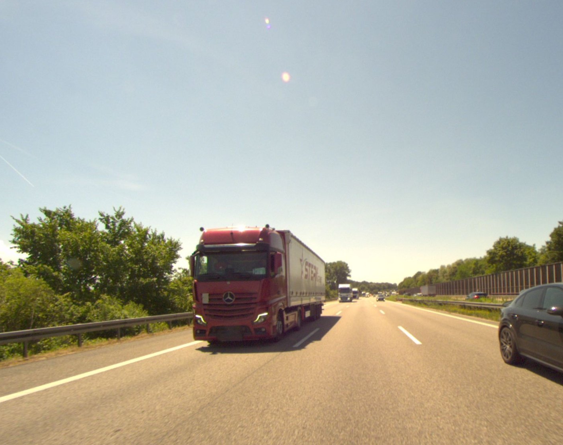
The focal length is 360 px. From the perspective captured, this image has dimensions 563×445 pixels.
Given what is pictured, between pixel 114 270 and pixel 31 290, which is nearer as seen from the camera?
pixel 31 290

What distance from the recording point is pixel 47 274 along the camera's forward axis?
73.2ft

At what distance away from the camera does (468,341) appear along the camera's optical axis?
8.94 metres

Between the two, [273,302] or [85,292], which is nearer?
[273,302]

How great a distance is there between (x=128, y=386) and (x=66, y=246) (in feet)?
61.4

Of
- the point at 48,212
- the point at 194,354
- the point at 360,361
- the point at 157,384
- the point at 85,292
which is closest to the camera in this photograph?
the point at 157,384

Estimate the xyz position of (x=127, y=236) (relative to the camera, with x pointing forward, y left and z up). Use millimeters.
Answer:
(27034, 9690, -1238)

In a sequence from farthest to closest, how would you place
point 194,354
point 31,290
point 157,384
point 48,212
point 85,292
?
point 48,212
point 85,292
point 31,290
point 194,354
point 157,384

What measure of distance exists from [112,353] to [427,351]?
9958 millimetres

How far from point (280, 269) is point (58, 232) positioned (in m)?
18.1

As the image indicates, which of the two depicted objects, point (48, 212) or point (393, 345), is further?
point (48, 212)

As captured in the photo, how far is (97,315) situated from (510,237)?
7534 centimetres

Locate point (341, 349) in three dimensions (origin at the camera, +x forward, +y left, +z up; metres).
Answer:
(10.19, -1.78, -3.75)

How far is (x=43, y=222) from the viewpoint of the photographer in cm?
2463

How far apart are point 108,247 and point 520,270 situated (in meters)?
59.9

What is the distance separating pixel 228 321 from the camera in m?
11.2

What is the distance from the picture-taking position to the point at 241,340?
10996 millimetres

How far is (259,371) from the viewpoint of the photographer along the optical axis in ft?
25.8

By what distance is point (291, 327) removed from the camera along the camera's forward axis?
13.8 meters

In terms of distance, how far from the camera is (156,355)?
11.4 m

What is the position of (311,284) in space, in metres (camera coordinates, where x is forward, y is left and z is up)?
(19.30, -1.70, -3.32)

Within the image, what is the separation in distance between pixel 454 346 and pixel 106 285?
22117 millimetres

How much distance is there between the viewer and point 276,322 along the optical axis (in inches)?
457
